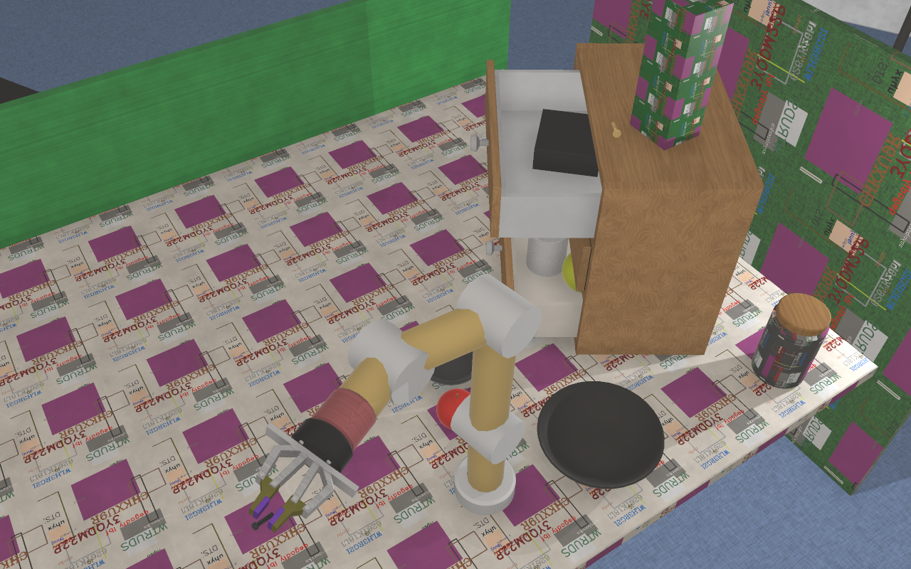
Relative to the camera, the jar seen at [791, 340] sits at a depth of 1.24 m.
By my estimate, the bowl seen at [601, 434] is 1.26 m from the camera.
The Euclidean distance from the bowl seen at [601, 434] to the box seen at [678, 68] measures 0.55 m.
The distance separating point [378, 288] and the jar seen at [791, 340] is roughly 0.69 m.
The z-distance from the camera to point [137, 402] is 1.30 m.
Out of point [378, 288] and the box seen at [678, 68], the one further from the camera is point [378, 288].
